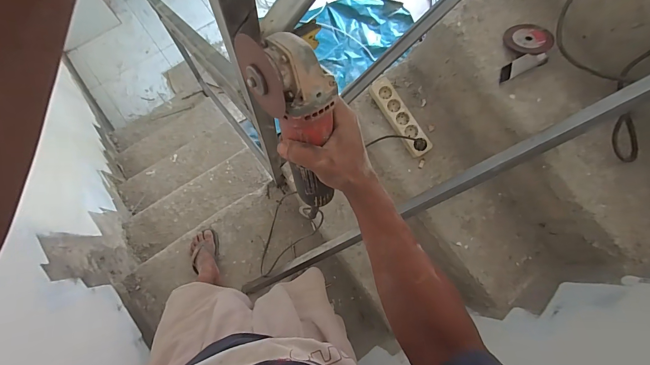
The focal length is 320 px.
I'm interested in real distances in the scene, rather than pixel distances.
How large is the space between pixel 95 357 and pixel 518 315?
114.9cm

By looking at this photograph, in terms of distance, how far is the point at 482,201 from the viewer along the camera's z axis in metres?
0.962

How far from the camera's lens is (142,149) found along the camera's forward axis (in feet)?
6.734

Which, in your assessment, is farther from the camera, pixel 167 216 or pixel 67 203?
pixel 167 216

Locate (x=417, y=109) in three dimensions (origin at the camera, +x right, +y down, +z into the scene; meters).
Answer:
(0.284, -0.222, 0.992)

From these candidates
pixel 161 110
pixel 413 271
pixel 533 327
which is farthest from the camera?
pixel 161 110

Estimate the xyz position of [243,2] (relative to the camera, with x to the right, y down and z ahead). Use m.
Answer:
(-0.072, -0.159, 0.286)

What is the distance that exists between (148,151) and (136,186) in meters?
0.274

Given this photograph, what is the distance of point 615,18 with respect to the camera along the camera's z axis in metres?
0.702

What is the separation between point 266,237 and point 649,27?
4.181 ft

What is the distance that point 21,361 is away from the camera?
667 mm

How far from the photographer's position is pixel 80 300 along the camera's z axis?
0.946 metres

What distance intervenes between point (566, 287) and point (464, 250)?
244 millimetres

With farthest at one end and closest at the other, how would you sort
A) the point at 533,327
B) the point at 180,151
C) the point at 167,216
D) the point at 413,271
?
1. the point at 180,151
2. the point at 167,216
3. the point at 533,327
4. the point at 413,271

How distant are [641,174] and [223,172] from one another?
1.545 metres

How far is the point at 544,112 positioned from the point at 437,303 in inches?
25.27

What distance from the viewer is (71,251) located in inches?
43.25

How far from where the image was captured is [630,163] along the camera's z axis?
0.760 m

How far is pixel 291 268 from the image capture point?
1.159m

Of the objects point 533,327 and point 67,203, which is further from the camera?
point 67,203

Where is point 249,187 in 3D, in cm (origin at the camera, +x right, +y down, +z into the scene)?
(-38.7, 2.3, 164.5)

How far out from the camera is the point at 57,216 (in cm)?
112.3
